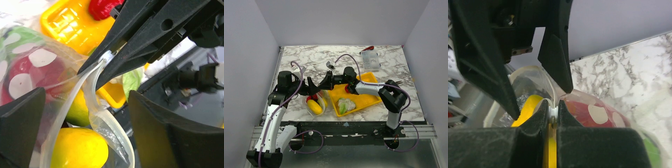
Exercise: find the lateral displacement from the fingertips to the zipper located at (104, 59). Reply in plain English.
=> To line the gripper up with the zipper located at (104, 59), it needs to move 0.7 in right.
Still short of the zipper located at (104, 59) after the jaws advance 1.4 in straight ahead? Reply YES or NO.
=> NO
